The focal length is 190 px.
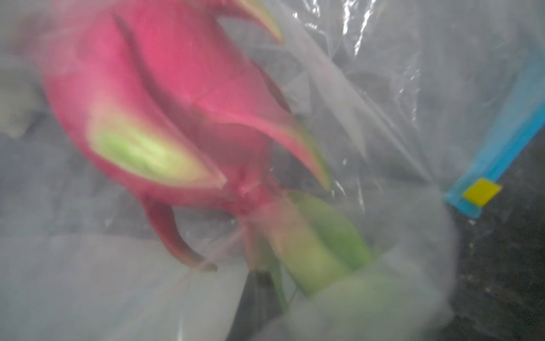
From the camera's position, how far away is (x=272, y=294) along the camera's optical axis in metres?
0.075

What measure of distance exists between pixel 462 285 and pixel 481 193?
0.196 feet

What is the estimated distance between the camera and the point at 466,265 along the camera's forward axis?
0.402 ft

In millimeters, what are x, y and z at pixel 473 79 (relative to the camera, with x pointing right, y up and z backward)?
(168, 68, -152)

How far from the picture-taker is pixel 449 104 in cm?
14.8

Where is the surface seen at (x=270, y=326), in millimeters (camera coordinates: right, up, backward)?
(3, -48, -63)

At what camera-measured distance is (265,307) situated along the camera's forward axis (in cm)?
6.8

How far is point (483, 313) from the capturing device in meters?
0.115

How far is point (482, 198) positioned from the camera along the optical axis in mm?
101

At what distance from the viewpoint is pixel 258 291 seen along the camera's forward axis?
0.246 ft

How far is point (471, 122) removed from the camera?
0.466ft

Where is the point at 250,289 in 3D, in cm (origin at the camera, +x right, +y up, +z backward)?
(-0.5, -4.4, -7.6)

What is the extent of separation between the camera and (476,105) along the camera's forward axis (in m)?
0.145
